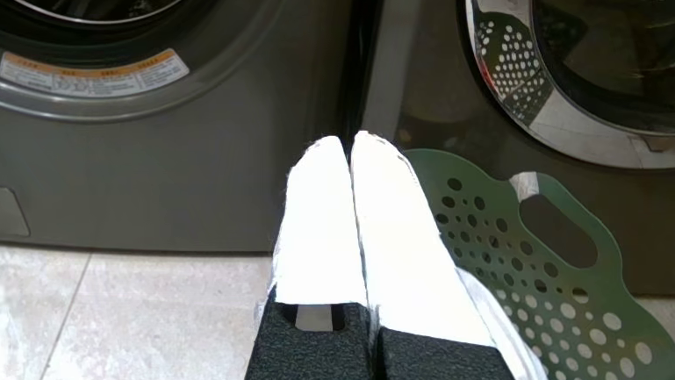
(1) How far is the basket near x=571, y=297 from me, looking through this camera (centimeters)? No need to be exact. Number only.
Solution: 63
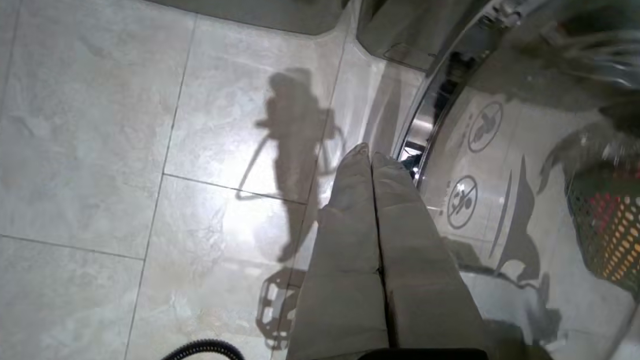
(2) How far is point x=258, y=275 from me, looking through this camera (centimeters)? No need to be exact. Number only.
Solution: 93
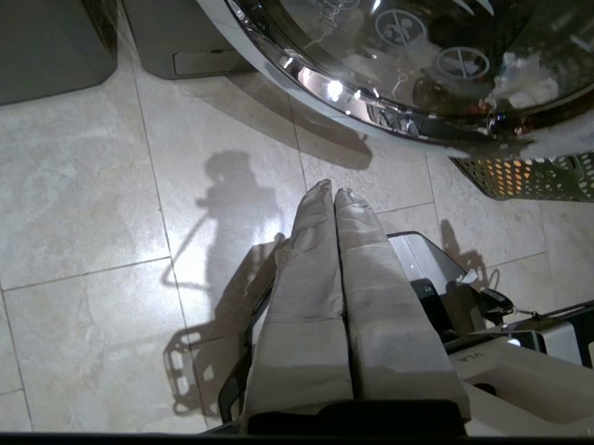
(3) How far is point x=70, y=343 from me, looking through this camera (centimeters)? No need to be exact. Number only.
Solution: 85
